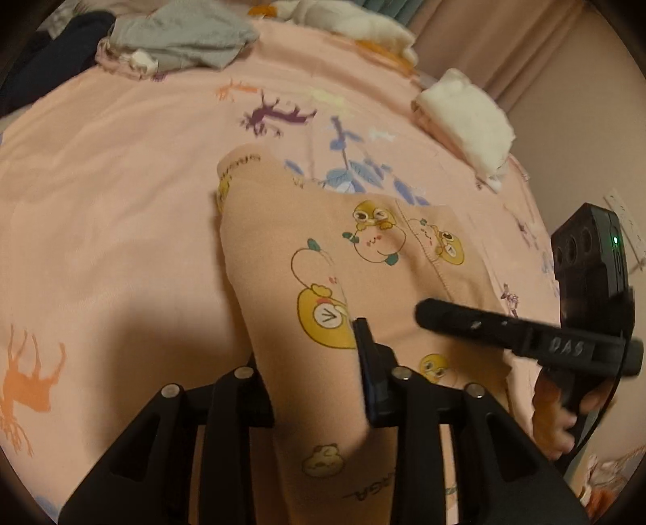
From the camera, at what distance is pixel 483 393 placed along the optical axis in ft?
0.211

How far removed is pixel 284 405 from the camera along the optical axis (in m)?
0.073

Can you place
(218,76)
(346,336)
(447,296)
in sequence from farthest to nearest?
(218,76) > (447,296) > (346,336)

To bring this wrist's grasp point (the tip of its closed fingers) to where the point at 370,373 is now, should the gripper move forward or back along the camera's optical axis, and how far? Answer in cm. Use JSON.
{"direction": "back", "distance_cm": 5.2}

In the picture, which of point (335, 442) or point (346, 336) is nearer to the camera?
point (335, 442)

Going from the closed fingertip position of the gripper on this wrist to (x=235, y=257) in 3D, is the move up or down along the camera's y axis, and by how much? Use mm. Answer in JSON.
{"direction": "up", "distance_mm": 38}

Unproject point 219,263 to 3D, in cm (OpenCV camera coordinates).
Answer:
(-5.8, -0.1, 13.0)

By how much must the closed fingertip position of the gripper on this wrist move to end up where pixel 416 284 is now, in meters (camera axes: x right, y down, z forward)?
(0.055, -0.023, 0.011)

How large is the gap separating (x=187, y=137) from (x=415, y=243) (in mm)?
206

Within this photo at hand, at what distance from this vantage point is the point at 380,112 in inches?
16.36

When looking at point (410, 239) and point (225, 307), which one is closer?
point (225, 307)

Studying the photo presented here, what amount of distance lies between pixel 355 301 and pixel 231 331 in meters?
0.064

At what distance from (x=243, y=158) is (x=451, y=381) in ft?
0.567

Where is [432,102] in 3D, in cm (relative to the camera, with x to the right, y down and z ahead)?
(23.3, -34.8, 41.5)

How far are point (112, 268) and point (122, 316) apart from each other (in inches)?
1.18

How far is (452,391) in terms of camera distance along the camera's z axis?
0.072 meters

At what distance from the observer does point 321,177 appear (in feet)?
0.695

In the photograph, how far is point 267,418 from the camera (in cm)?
7.0

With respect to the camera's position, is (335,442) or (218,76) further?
(218,76)

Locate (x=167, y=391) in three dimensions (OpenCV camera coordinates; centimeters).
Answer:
(-5.2, 4.2, 6.3)

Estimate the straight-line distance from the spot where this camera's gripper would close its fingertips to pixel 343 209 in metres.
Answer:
0.080

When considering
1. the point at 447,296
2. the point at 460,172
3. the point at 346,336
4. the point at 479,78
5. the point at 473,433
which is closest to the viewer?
the point at 473,433

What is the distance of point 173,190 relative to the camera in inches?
5.60

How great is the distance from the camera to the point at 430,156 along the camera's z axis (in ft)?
1.260

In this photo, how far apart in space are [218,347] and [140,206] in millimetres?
105

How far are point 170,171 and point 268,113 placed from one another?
0.155m

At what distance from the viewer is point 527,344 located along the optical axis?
9.0 cm
